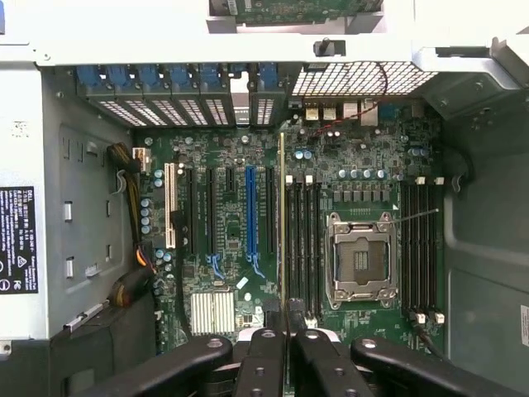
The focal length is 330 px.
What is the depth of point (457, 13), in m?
0.369
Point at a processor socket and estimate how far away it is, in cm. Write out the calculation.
Location: (360, 252)
Endpoints: (361, 222), (361, 300)
Size in pixels = 300 − 222 = 78 px
Physical size ≈ 8.3 cm
Depth = focal length × physical size ÷ size in pixels = 330 × 8.3 ÷ 78 = 35.1 cm
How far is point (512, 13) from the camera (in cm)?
37.0
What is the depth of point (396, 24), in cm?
36.4
